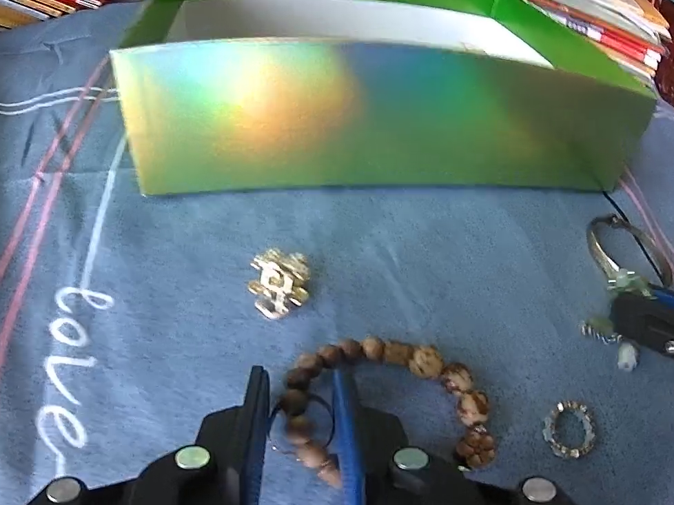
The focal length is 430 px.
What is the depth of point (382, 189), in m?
0.197
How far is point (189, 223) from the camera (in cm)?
17.6
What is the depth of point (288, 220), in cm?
18.1
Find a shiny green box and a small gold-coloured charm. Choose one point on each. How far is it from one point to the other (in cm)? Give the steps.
Shiny green box: pixel (258, 71), depth ~ 14.1 cm
Small gold-coloured charm: pixel (281, 291), depth ~ 14.7 cm
Gap in the image plane ~ 8.0 cm
Depth gap = 14.7 - 14.1 = 0.6 cm
Straight-line distance = sqrt(gap in the image plane**2 + depth gap**2) = sqrt(8.0**2 + 0.6**2) = 8.0 cm
